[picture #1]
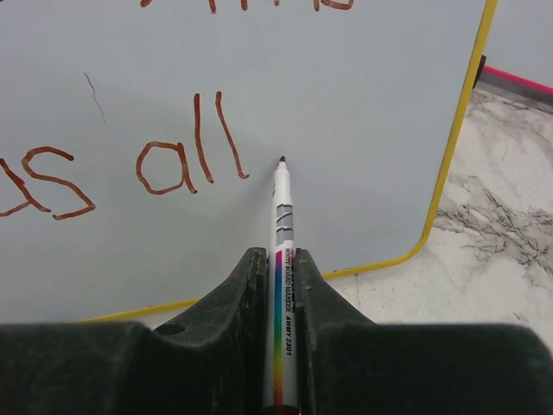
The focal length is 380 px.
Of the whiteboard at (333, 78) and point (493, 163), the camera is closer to the whiteboard at (333, 78).
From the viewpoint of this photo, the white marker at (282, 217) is 16.0 cm away.
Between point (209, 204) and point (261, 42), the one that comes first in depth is point (261, 42).
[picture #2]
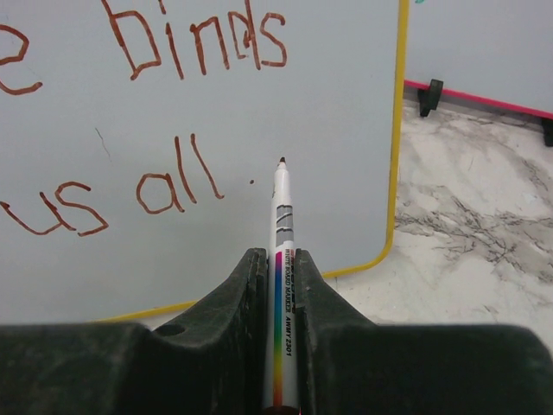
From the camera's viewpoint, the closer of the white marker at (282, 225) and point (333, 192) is the white marker at (282, 225).
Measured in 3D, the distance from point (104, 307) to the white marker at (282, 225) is 19.4 cm.
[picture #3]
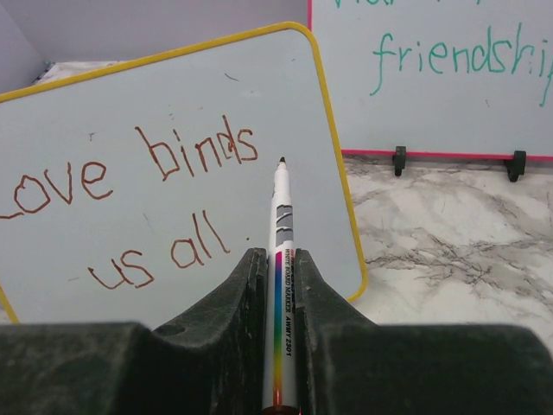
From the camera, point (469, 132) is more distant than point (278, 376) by 37.8 cm.
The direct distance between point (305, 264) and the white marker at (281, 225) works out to 3.9 cm.
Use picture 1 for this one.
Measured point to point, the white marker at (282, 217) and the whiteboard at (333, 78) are 7.3 cm apart.
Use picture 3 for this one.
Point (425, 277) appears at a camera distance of 42.2 cm.
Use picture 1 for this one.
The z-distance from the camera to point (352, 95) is 18.6 cm.
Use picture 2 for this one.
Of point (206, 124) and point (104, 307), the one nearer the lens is point (206, 124).
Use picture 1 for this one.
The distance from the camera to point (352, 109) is 19.1 cm.
